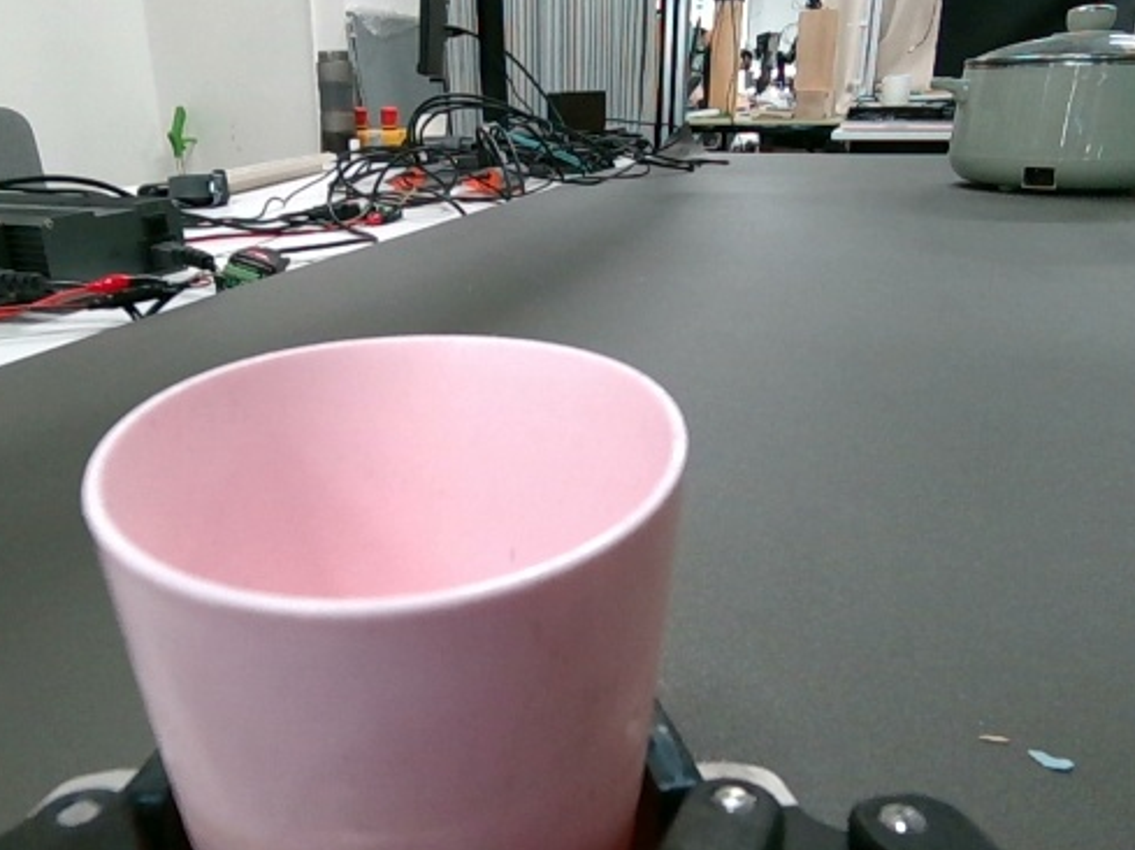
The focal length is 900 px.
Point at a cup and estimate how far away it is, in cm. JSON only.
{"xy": [386, 553], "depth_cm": 14.7}
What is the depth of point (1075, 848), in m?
0.148
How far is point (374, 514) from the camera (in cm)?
14.5
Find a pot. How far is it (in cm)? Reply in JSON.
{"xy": [1094, 107], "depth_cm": 91.5}
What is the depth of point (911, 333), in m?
0.453
